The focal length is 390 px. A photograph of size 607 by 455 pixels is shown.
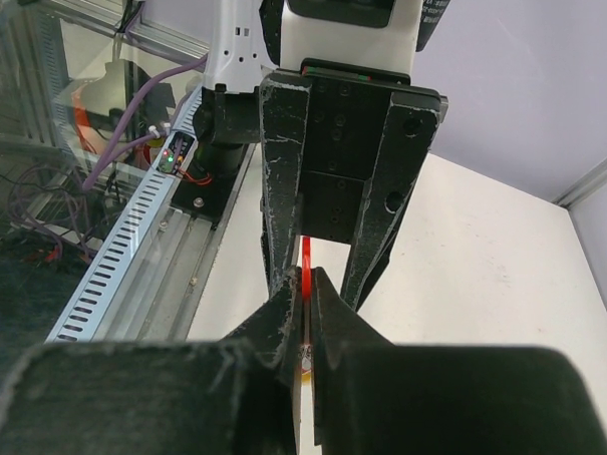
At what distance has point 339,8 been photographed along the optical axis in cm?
15.1

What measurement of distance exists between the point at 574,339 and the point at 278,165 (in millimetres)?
689

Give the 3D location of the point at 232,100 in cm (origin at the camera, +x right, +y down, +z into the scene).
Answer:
(-8.5, -15.1, 46.5)

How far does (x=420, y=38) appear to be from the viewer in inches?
8.48

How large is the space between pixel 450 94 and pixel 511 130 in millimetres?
160

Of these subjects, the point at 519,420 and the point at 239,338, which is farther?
the point at 239,338

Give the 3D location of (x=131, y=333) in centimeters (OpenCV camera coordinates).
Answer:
(-18.3, 11.3, 41.7)

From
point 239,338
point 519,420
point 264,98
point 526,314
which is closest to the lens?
point 519,420

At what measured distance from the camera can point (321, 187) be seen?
0.202 metres

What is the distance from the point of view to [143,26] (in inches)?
28.86

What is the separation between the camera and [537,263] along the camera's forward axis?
0.720 m

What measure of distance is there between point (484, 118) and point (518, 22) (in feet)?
0.627

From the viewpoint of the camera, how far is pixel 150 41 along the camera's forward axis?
719 millimetres

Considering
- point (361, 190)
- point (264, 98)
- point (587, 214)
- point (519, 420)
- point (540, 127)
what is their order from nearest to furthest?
point (519, 420)
point (264, 98)
point (361, 190)
point (540, 127)
point (587, 214)

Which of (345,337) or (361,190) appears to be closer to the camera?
(345,337)

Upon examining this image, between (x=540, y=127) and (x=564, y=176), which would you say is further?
(x=564, y=176)

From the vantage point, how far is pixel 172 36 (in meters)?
0.743

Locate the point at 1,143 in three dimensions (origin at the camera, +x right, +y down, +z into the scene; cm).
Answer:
(-38.9, -10.8, 50.7)

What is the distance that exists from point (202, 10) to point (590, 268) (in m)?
0.923

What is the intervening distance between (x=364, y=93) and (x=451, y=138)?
75.8 cm

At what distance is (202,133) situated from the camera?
49.0 cm

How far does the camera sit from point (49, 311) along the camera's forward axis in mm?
402

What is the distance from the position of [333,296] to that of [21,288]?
0.423 m
